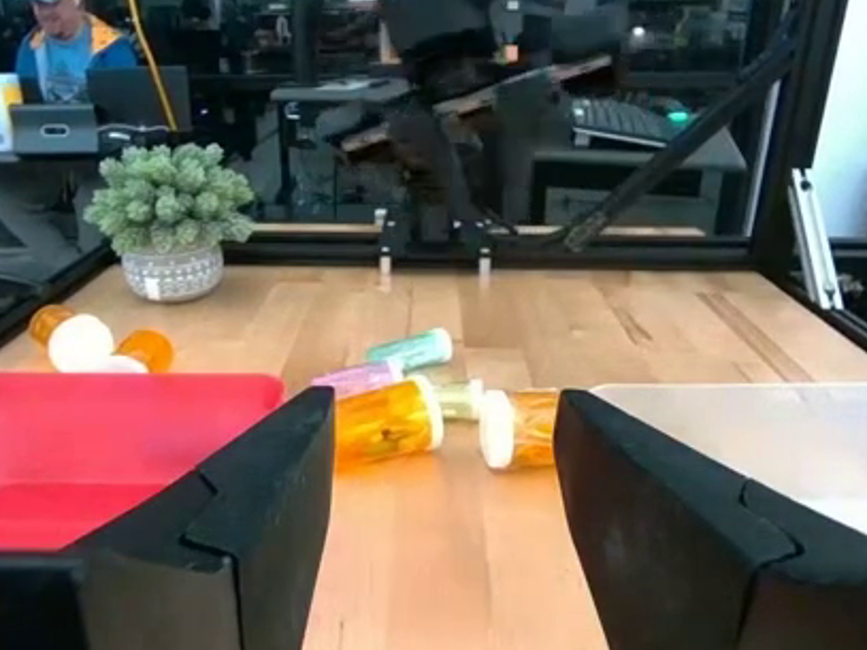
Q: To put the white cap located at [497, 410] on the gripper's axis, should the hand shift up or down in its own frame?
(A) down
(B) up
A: (A) down
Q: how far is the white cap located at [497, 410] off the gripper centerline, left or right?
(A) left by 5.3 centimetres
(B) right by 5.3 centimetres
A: (B) right by 5.3 centimetres
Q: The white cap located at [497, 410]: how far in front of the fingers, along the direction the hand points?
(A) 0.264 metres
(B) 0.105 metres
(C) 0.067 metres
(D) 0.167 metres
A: (A) 0.264 metres
